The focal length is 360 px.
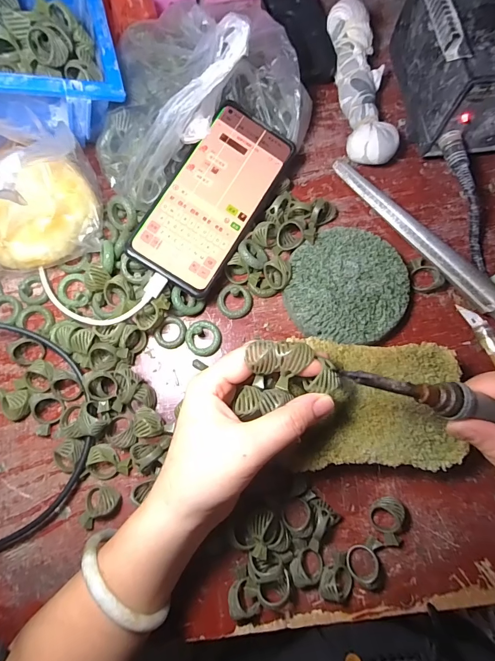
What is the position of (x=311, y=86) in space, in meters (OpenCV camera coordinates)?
(0.066, -0.251, 0.371)

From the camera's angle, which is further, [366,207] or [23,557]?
[366,207]

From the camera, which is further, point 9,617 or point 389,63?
point 389,63

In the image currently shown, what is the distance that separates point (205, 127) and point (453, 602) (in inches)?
15.99

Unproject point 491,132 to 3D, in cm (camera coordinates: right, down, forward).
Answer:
(21.9, -17.7, 32.4)

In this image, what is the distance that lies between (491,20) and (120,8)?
1.006 ft

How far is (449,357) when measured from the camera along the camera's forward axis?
273 millimetres

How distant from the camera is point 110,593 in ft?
0.69

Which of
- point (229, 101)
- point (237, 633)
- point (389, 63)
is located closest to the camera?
point (237, 633)

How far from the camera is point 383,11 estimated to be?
39.3cm

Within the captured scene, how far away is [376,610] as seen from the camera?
27.6cm

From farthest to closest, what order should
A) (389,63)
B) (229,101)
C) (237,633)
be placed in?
(389,63) > (229,101) > (237,633)

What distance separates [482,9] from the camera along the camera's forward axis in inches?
11.25

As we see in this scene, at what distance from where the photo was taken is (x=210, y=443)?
8.13 inches

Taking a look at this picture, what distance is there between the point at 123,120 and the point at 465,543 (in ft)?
1.47

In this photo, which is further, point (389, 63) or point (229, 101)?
point (389, 63)

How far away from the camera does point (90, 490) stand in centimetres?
28.6

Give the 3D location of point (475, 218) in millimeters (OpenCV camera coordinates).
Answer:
(199, -98, 316)

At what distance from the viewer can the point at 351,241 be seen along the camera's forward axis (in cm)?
31.0

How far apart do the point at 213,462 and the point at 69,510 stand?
164 millimetres

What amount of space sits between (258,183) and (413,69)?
187 millimetres

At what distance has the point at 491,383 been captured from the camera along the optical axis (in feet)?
0.72

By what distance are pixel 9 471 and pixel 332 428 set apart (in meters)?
0.26
